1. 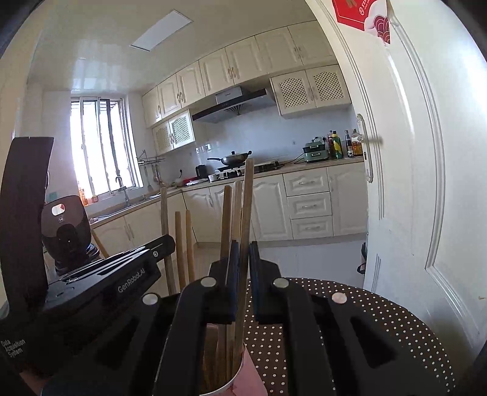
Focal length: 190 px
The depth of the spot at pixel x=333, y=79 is 1.4 meters.
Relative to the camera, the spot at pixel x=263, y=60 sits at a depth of 1.5 meters.
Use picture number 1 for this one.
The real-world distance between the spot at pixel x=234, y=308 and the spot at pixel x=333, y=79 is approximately 2.0 meters.
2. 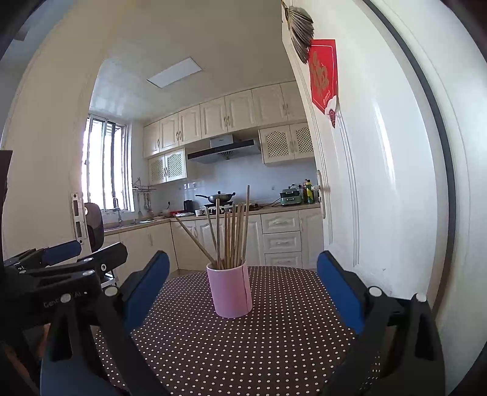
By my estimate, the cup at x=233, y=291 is 0.3 meters from the camera.
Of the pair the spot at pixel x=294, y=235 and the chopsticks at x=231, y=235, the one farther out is the spot at pixel x=294, y=235.
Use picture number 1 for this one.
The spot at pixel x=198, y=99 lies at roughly 1.9 meters from the camera.
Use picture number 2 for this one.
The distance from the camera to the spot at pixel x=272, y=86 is 2.0 meters.
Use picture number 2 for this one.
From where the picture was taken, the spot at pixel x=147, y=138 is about 2.6 meters away.
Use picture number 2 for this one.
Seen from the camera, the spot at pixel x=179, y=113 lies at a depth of 2.4 meters.
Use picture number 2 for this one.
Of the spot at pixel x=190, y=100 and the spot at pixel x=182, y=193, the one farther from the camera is the spot at pixel x=182, y=193.
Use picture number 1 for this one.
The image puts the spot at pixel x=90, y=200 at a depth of 1.5 meters.
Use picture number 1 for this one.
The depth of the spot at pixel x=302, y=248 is 1.7 meters.
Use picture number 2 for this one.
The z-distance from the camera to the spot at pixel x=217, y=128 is 2.2 meters.
